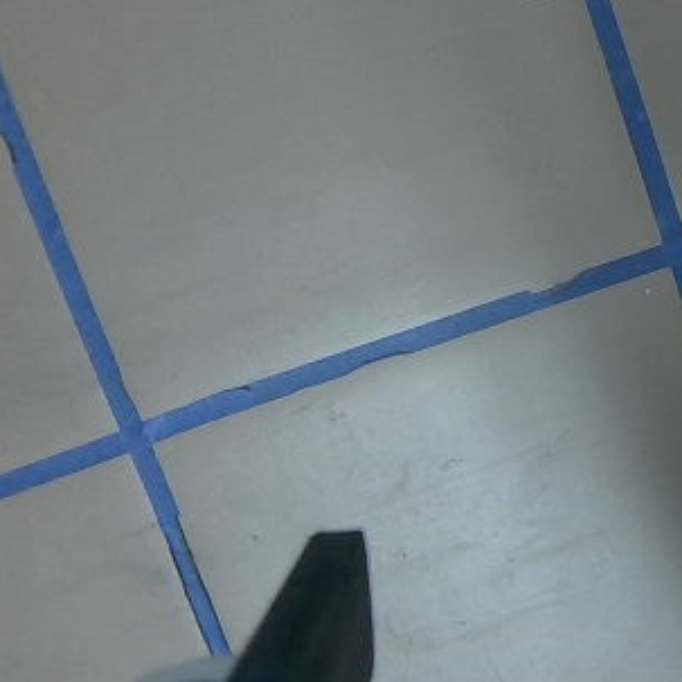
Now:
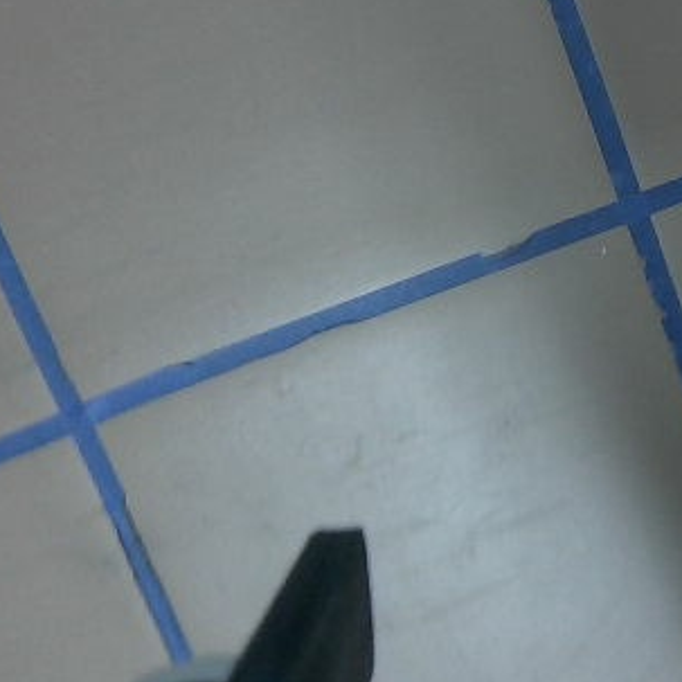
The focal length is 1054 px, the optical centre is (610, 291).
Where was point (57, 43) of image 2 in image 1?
[133, 79]
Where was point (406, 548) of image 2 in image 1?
[447, 571]
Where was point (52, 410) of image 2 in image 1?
[113, 429]
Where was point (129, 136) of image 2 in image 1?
[198, 168]
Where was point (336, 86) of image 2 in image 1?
[397, 127]
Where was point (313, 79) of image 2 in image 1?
[376, 120]
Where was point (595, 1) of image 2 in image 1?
[647, 52]
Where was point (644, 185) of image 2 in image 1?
out of view
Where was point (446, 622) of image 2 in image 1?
[483, 644]
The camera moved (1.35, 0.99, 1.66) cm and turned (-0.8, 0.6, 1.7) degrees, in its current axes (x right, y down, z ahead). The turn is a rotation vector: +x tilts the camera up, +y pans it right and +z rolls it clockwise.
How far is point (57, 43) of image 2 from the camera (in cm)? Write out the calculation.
In image 1: (133, 79)
Lens distortion: small
Without the rotation = (133, 79) rotated by (0.8, -0.6, -1.7) degrees = (112, 77)
Parallax in x = 112 - 57 = 55 px
Pixels from centre = 112 - 610 = -498 px
Depth = (focal length * move right - pixels from centre * move ahead) / parallax = (1054 * 1.35 - (-498) * 1.66) / 55 = (1422.9 - (-826.68)) / 55 = 2249.58 / 55 = 40.9 cm
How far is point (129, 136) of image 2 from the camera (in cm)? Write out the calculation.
In image 1: (198, 168)
Lens distortion: small
Without the rotation = (198, 168) rotated by (0.8, -0.6, -1.7) degrees = (181, 165)
Parallax in x = 181 - 129 = 52 px
Pixels from centre = 181 - 610 = -429 px
Depth = (focal length * move right - pixels from centre * move ahead) / parallax = (1054 * 1.35 - (-429) * 1.66) / 52 = (1422.9 - (-712.14)) / 52 = 2135.04 / 52 = 41.1 cm
